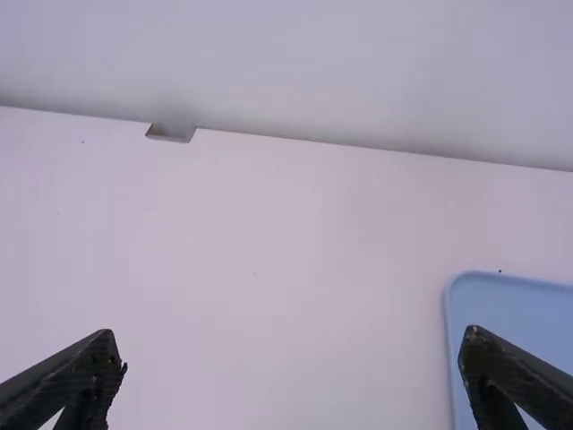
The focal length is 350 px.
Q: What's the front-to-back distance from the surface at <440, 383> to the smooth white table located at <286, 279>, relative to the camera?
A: About 58mm.
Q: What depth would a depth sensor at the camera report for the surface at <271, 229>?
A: About 386mm.
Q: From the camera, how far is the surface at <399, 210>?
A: About 402mm.
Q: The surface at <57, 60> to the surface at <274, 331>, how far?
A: About 458mm.
